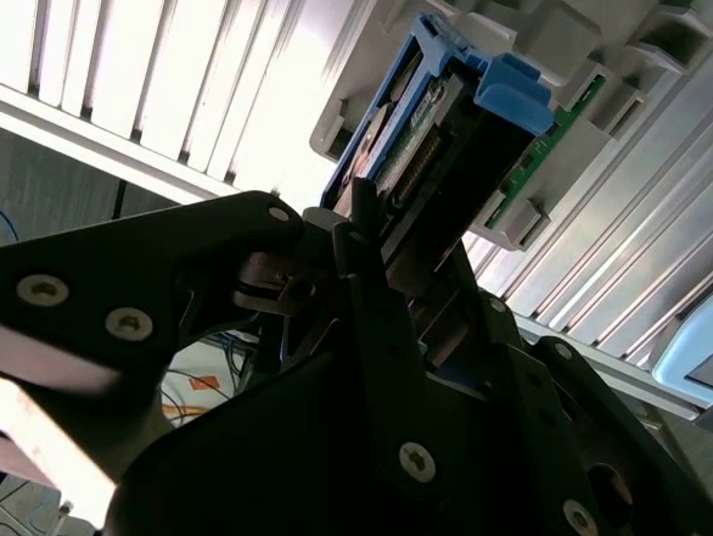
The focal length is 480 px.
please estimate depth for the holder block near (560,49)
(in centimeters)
Estimated at 21.1 cm.
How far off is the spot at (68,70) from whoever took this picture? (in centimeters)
The depth is 36.3 cm.
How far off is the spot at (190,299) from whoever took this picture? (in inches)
Roughly 3.8 in from the viewpoint.
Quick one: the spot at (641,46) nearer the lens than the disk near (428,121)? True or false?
false
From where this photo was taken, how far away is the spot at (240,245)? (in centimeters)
About 10.0 cm from the camera.
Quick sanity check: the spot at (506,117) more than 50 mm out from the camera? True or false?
true
